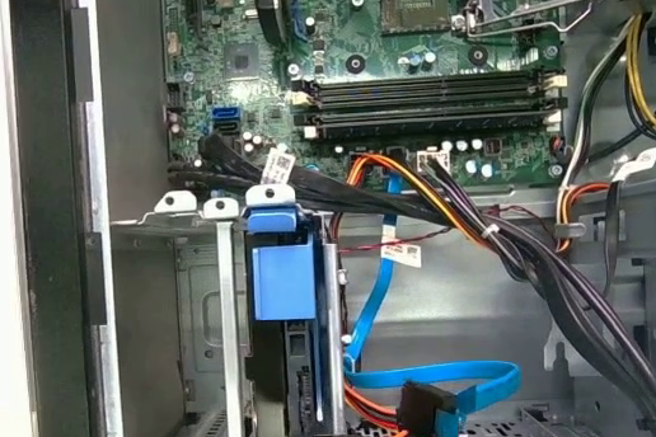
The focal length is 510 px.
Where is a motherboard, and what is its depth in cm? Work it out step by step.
Pixel: (336, 56)
Edge pixels: (167, 70), (561, 70)
Apparent size = 561 − 167 = 394 px
True size ≈ 24.3 cm
Depth = focal length × true size ÷ apparent size = 510 × 24.3 ÷ 394 = 31.5 cm
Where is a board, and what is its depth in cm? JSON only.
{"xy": [223, 65], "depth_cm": 31.8}
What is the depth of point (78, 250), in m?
0.17
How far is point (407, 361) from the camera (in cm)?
33.5
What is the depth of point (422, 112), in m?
0.30
